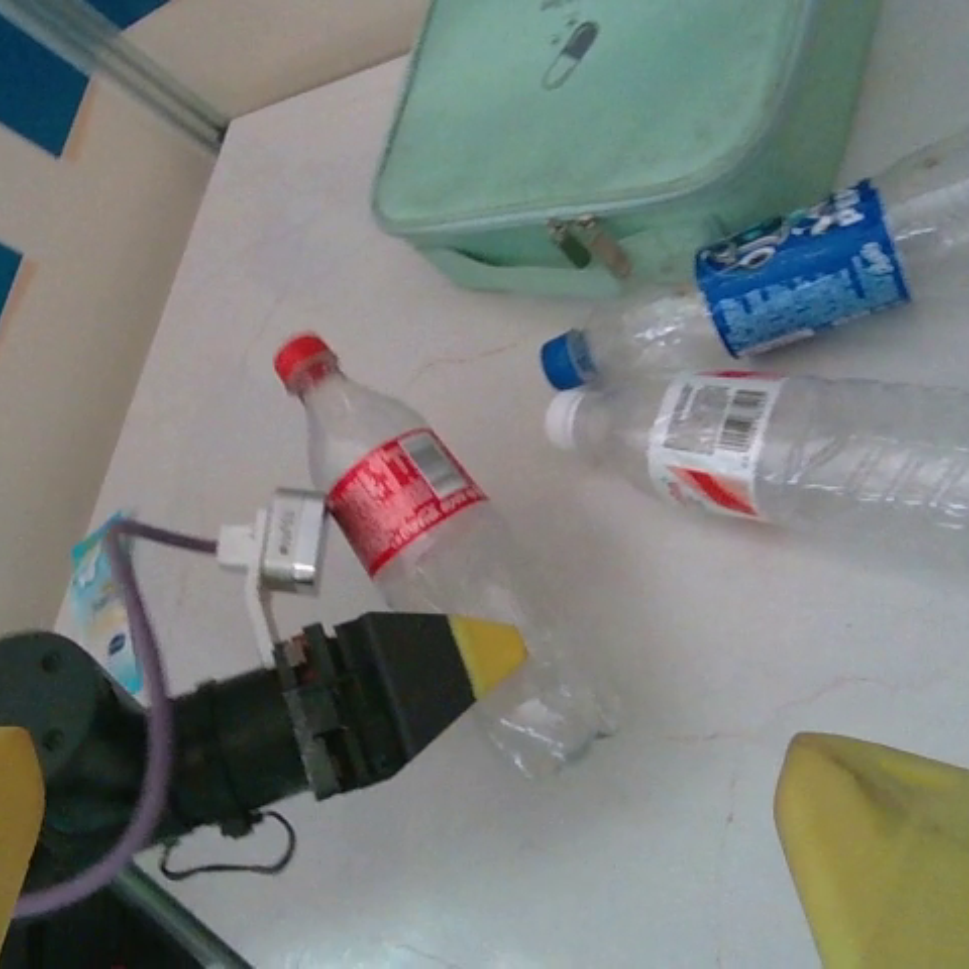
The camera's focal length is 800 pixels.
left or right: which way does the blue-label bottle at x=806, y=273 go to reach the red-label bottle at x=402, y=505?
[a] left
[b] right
a
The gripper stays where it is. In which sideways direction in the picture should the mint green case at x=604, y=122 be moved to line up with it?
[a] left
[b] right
a
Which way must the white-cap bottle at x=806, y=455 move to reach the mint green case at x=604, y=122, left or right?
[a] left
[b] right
a
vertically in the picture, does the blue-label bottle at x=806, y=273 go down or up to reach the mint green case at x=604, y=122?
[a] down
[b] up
b
